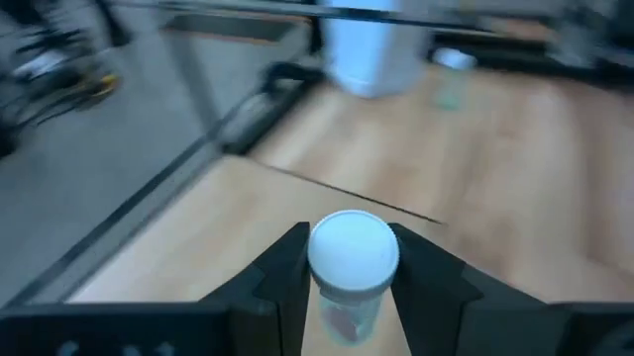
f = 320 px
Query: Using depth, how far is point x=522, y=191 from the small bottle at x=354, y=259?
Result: 0.267 m
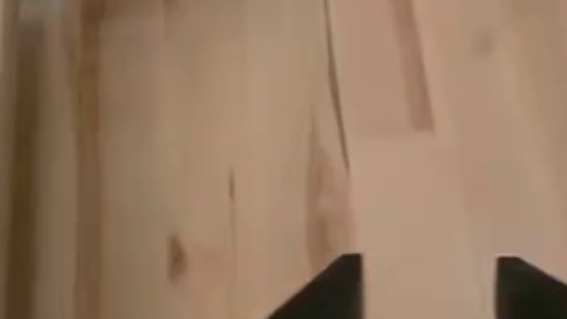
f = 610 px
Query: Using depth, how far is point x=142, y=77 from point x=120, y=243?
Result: 0.086 m
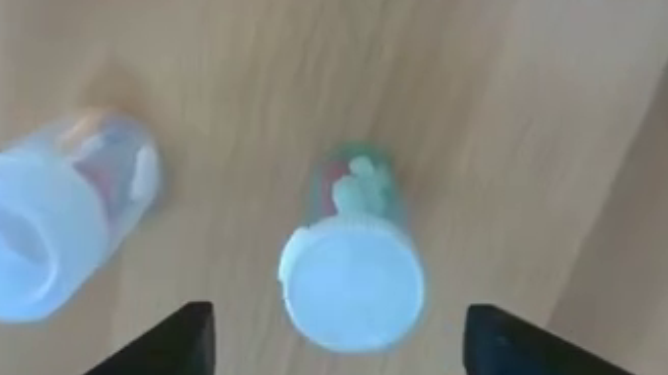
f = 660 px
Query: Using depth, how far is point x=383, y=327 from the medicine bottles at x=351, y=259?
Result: 0.015 m
